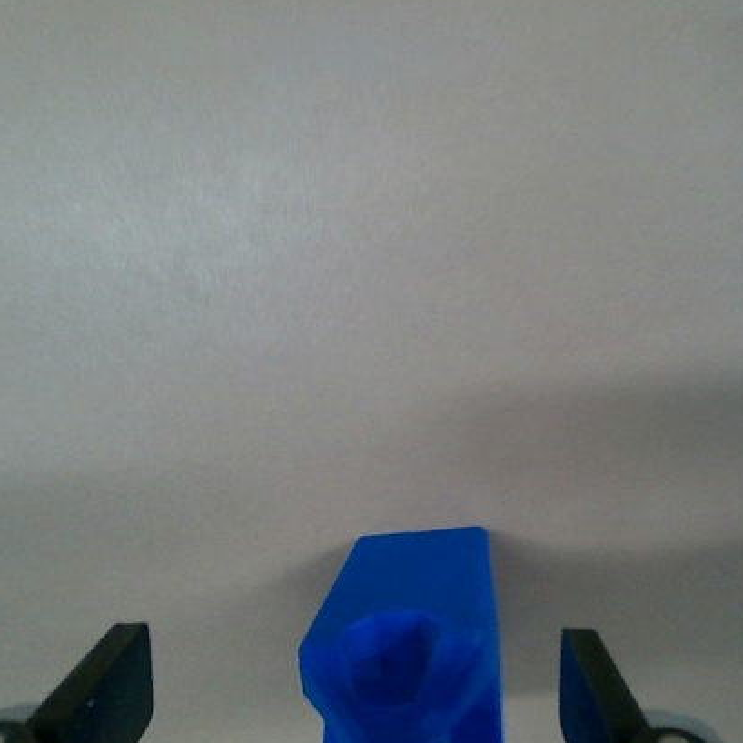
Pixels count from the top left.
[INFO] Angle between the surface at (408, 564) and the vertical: 1 degree
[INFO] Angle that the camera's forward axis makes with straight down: 10 degrees
